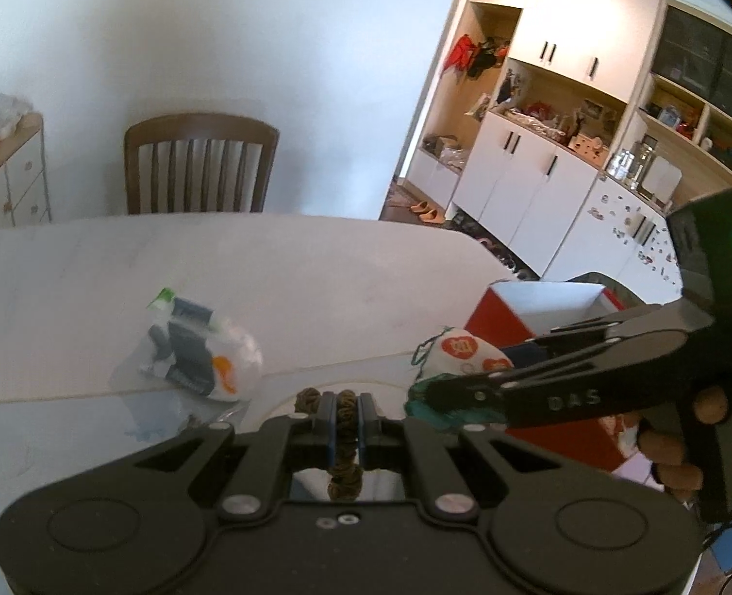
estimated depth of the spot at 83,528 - 3.9 centimetres
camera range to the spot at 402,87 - 116.9 centimetres
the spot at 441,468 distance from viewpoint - 7.2 centimetres
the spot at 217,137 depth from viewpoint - 90.6 centimetres
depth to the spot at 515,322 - 30.9 centimetres
